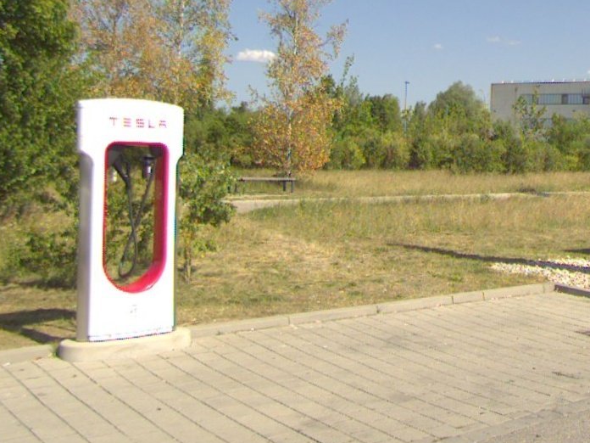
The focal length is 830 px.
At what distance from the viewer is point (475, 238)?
1356cm

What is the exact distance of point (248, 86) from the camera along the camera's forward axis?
90.5 ft

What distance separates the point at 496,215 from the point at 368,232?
3.63m

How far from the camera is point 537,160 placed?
4349cm

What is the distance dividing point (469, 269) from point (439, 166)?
93.4ft

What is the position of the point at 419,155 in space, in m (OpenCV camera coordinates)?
(6.30, -3.16, 41.73)

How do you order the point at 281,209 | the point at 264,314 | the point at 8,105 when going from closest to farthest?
the point at 264,314 → the point at 8,105 → the point at 281,209

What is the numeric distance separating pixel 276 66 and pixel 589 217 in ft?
42.2

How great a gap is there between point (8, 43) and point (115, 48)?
33.5 ft

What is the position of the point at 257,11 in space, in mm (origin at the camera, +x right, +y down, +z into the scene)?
(-1163, -6494, 27105)

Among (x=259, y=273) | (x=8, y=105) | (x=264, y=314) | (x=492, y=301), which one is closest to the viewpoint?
(x=264, y=314)

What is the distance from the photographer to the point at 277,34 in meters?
27.5

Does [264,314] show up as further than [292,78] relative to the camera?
No

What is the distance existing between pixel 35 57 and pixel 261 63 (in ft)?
50.6

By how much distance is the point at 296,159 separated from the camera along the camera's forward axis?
27.8 meters

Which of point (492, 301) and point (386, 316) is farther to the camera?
point (492, 301)

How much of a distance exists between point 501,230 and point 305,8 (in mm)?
14892

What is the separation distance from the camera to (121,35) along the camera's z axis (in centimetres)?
2325

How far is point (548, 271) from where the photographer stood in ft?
32.8

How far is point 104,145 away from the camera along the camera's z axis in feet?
20.7

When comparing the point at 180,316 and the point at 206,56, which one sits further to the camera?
the point at 206,56

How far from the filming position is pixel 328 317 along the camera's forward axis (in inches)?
304

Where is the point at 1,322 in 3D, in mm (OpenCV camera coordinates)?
(-2387, 793, 7493)
